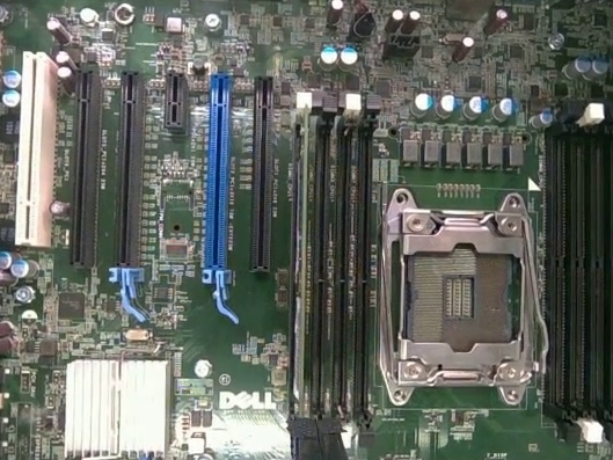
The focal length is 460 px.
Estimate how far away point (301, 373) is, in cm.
21.1
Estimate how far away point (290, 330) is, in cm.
21.5
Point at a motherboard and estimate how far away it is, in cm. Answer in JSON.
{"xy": [344, 201], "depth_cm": 21.8}
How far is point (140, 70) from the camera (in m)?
0.217
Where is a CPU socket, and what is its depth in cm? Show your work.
Pixel: (460, 304)
Opposite edges: (463, 211), (463, 386)
Size in the image = 386 − 211 = 175 px
Real size ≈ 8.4 cm
Distance = focal length × real size ÷ size in the image = 460 × 8.4 ÷ 175 = 22.1 cm
